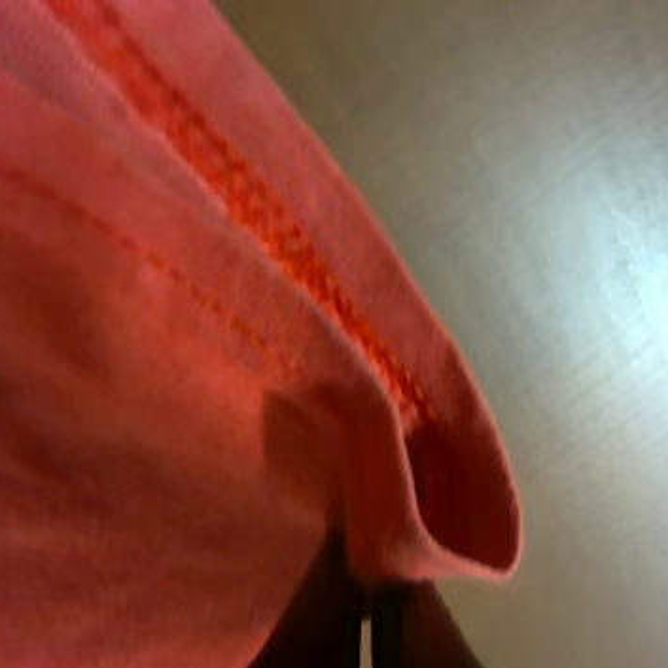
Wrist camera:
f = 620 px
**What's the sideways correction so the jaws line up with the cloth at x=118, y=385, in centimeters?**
3.3 left

